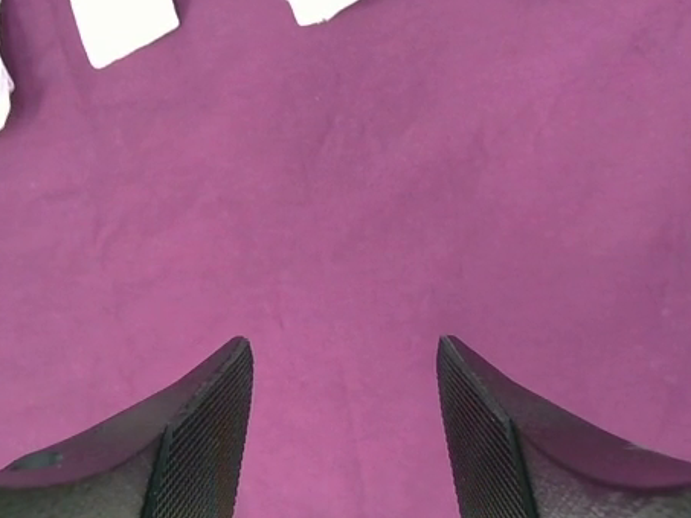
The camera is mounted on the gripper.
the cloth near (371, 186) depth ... 0.27 meters
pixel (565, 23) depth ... 0.25 meters
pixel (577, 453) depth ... 0.08 meters
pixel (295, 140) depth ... 0.28 meters
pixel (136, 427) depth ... 0.09 meters
